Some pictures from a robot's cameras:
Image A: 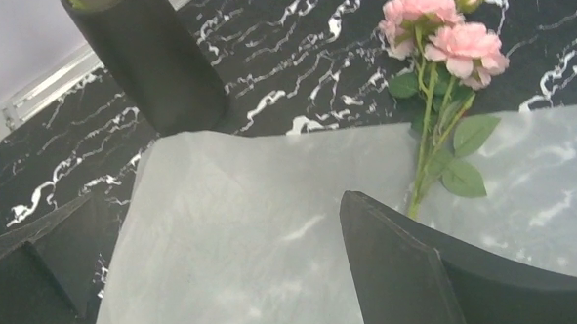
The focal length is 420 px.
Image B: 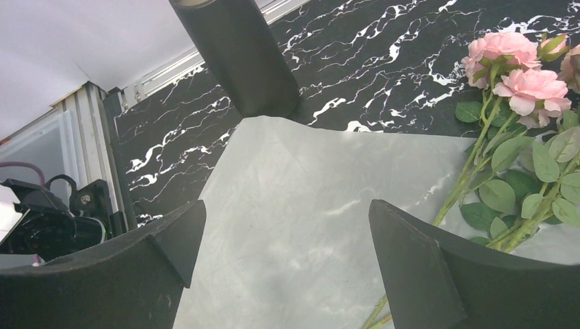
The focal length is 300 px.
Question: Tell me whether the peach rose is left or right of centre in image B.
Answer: right

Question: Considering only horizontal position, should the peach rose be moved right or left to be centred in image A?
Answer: left

